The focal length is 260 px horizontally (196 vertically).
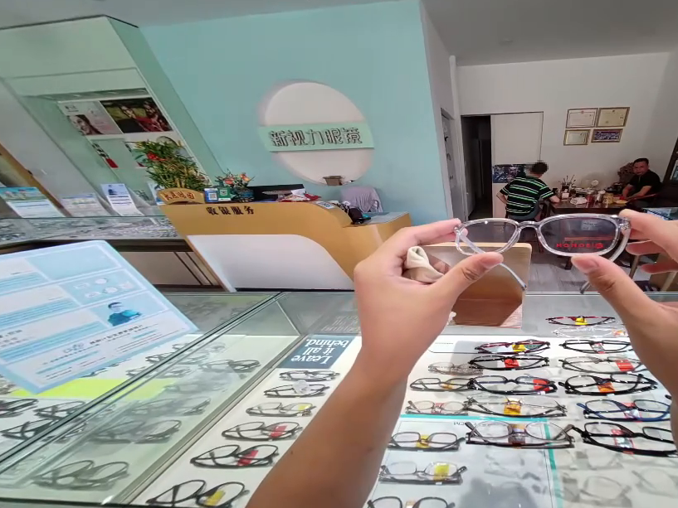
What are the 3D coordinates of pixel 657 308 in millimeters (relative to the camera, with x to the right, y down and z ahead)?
(154, 38, 80)

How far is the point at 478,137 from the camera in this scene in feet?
15.438

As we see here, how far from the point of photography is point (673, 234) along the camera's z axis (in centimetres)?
7.8

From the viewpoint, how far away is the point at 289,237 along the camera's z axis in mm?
2338

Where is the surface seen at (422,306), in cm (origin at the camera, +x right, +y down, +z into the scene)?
(4.9, 4.6, 17.4)

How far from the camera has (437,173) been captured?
2.606 metres

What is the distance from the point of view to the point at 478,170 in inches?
209.79

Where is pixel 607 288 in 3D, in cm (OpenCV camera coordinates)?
(14.0, 2.5, 10.1)

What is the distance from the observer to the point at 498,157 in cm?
338.3

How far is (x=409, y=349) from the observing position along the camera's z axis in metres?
0.178

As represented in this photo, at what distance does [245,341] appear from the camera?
1.094 meters

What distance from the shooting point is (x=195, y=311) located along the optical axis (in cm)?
140.1

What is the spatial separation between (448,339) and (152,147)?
232.8 centimetres

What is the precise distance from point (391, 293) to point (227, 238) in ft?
8.371
